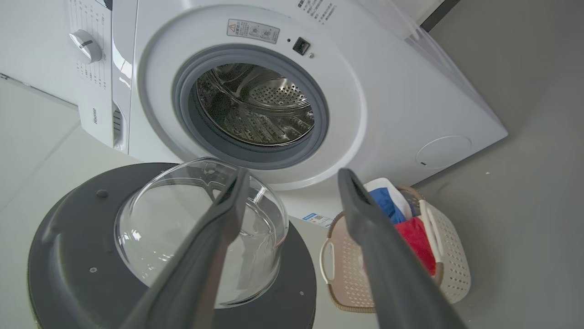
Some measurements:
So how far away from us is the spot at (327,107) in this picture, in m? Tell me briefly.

The spot at (327,107) is at a depth of 0.463 meters.

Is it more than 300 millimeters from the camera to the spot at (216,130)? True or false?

True.

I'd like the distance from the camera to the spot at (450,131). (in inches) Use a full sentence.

The estimated depth of the spot at (450,131) from the camera is 17.9 inches.

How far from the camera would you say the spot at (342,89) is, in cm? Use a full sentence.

The z-distance from the camera to the spot at (342,89) is 42.3 centimeters.

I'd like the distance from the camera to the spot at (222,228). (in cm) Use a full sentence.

The camera sees the spot at (222,228) at a depth of 8.2 centimeters.

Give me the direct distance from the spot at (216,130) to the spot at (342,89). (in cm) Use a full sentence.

The actual distance between the spot at (216,130) and the spot at (342,89) is close to 36.6 centimeters.

